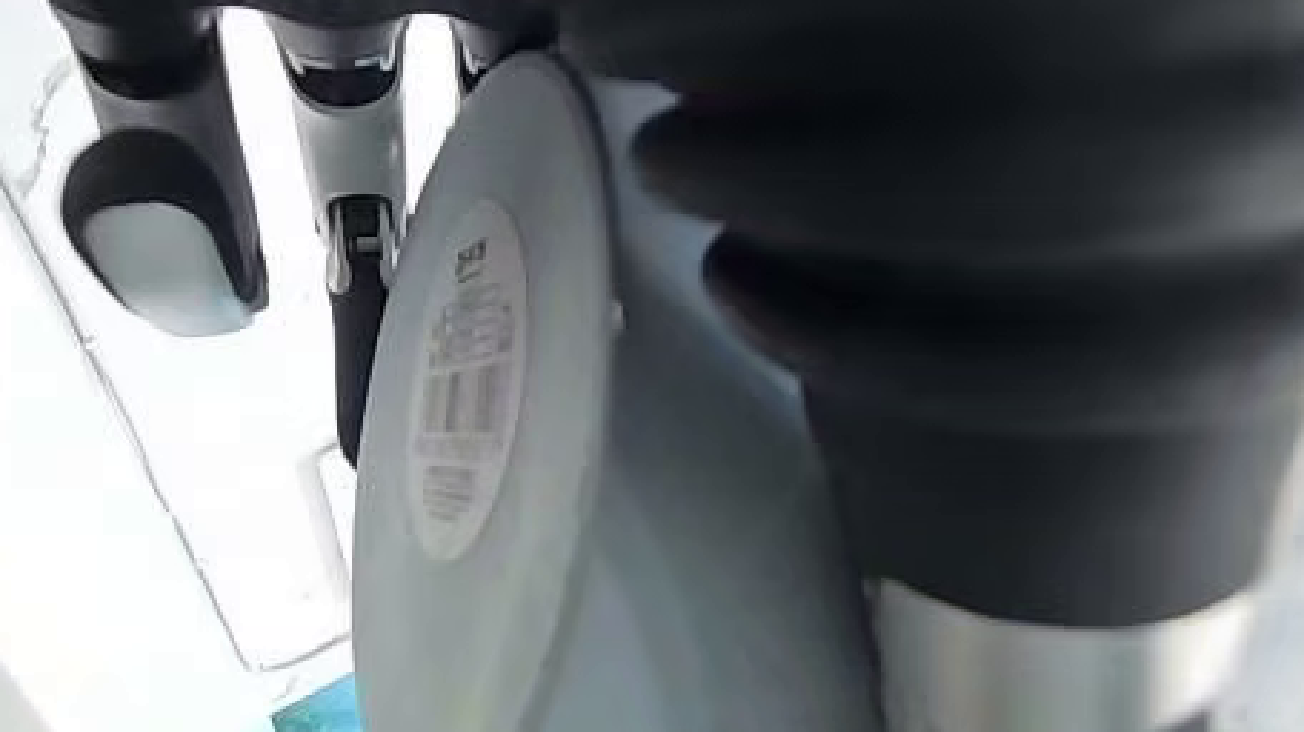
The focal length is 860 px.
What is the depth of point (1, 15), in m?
0.56
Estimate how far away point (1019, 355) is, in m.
0.05
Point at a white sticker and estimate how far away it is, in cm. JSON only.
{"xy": [473, 333], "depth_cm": 10.0}
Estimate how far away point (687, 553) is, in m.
0.07
